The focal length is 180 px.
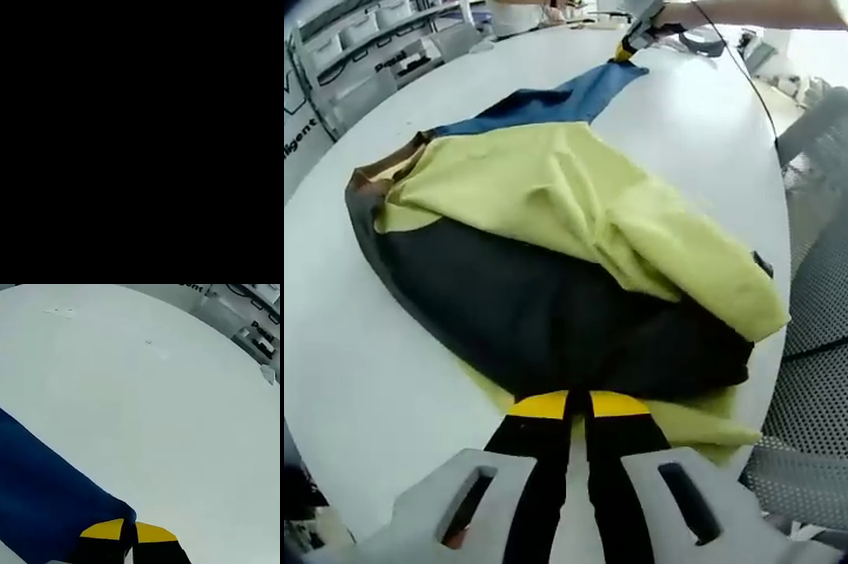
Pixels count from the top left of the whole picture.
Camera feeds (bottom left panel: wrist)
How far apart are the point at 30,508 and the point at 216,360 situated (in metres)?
0.47

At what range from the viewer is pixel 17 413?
0.14 m

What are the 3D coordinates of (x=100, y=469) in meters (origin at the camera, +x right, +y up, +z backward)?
(-0.033, -0.038, -0.140)

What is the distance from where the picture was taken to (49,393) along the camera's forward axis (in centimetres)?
16.7

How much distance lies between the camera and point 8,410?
5.45 inches

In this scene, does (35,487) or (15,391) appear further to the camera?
(15,391)

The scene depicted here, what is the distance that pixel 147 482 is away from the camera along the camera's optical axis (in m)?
0.15

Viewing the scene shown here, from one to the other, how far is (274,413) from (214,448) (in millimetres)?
348

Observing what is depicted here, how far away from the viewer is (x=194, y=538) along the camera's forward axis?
13.0 centimetres

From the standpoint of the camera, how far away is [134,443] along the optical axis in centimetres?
16.8

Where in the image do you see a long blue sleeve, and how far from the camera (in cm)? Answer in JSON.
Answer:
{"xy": [0, 466], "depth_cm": 10.3}

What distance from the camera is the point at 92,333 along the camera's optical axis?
0.27 meters

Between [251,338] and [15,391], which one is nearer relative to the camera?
[15,391]

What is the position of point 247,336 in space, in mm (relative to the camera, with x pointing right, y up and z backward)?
(1232, 1024, -1544)

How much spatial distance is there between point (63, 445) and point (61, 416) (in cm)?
3.3

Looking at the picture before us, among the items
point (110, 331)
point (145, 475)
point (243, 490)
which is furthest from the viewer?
point (110, 331)

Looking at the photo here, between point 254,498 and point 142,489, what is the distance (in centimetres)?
16.6

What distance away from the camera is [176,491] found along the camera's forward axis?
153mm
